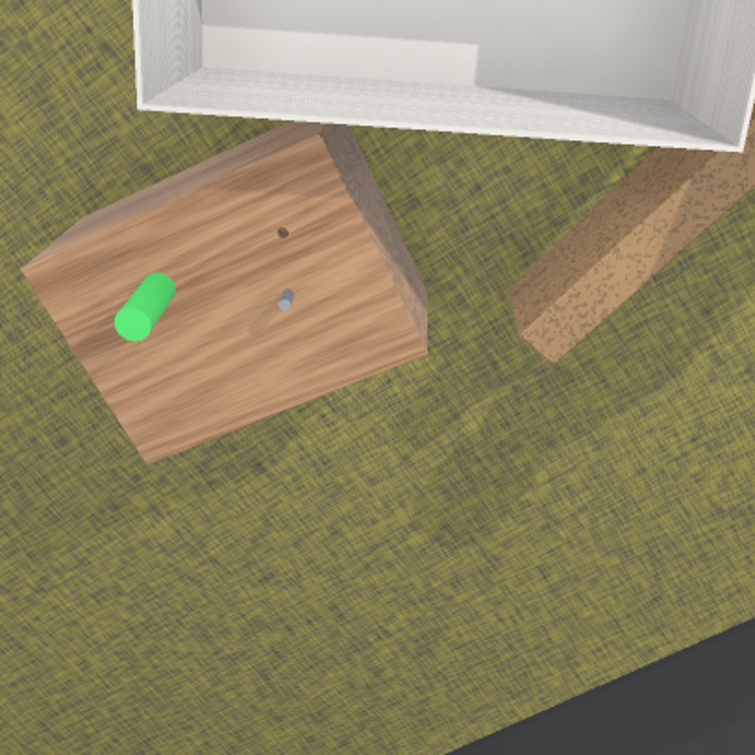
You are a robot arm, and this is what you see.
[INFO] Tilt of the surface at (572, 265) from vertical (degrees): 0°
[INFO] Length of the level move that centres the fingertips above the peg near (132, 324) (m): 0.123 m
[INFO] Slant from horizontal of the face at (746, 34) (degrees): 90°
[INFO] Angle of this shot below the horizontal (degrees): 63°
